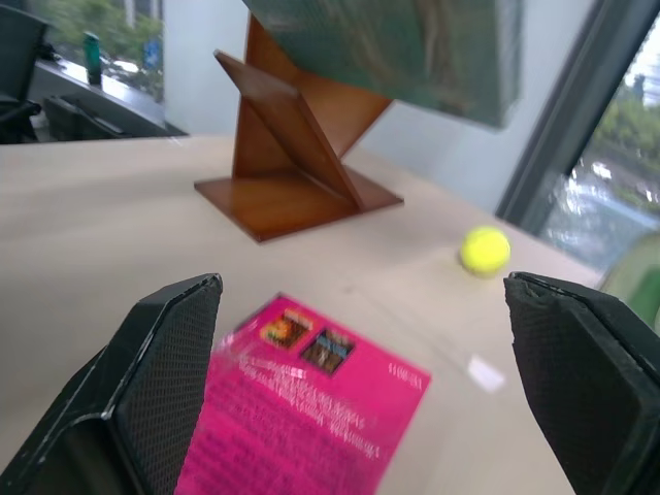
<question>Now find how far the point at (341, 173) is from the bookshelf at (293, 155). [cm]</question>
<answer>Around 10.8 cm</answer>
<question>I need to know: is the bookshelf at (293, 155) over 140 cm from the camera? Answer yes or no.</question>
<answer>No</answer>
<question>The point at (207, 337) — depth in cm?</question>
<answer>Around 9.3 cm</answer>
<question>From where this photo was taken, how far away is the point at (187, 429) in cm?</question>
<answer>Around 7.8 cm</answer>
